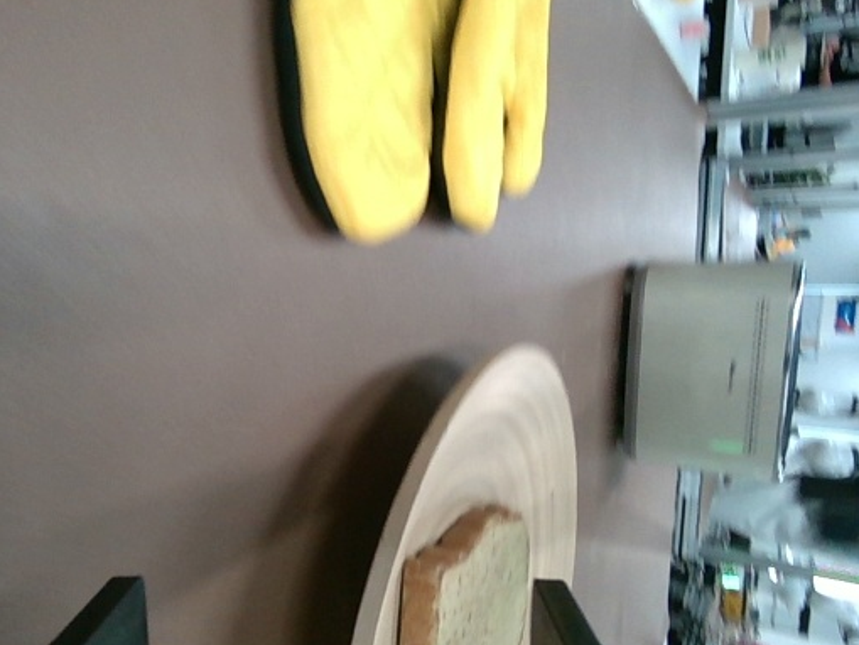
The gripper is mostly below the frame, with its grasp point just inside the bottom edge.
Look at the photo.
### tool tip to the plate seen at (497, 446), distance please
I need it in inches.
approx. 7.8 inches

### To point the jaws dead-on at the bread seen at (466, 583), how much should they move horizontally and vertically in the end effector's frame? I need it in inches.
right 1.9 inches, then down 1.8 inches

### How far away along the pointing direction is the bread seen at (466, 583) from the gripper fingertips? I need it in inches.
approx. 5.0 inches

